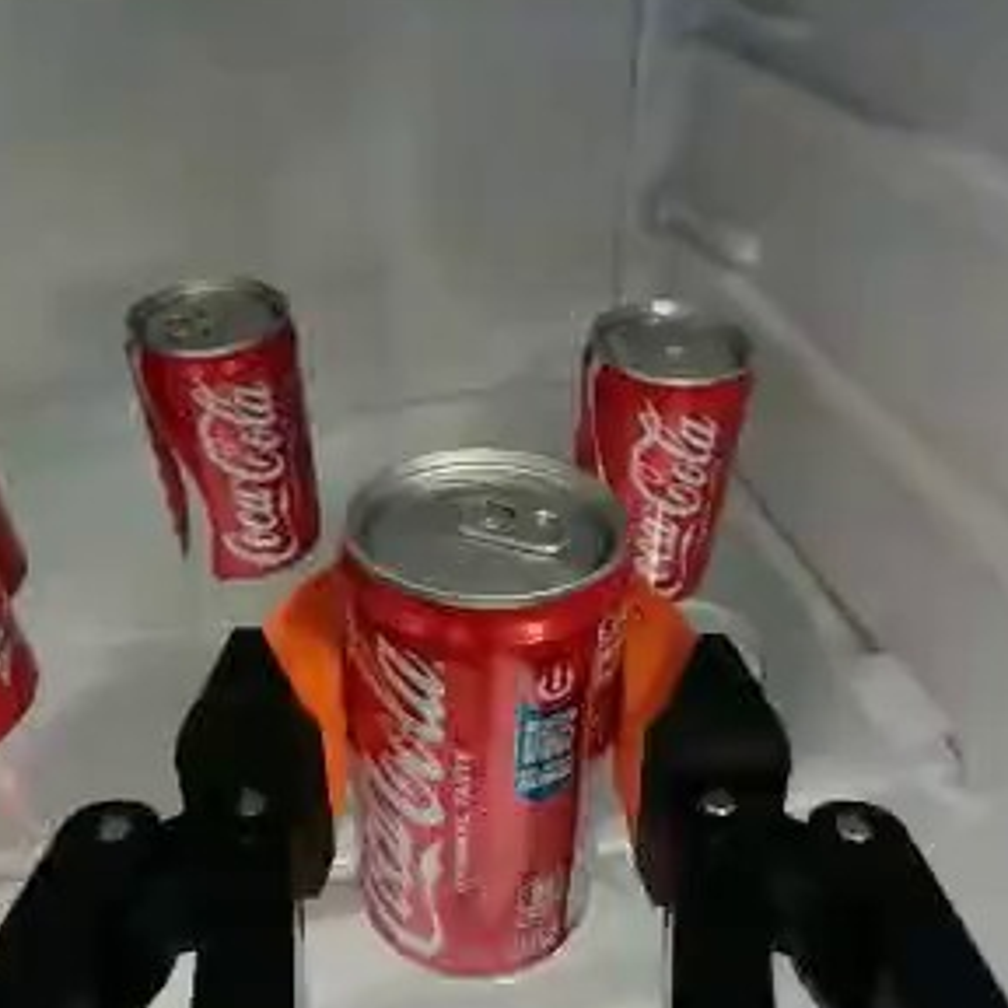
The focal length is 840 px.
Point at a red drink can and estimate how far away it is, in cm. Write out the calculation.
Position in the image: (663, 362)
Edges: (578, 427), (734, 465)
Size in pixels = sqrt((734 - 578)^2 + (465 - 427)^2) = 161 px
True size ≈ 5.5 cm
Depth = focal length * true size / size in pixels = 840 * 5.5 / 161 = 28.7 cm
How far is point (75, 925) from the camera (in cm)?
10.7
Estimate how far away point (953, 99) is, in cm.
23.2
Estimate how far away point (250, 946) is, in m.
0.105
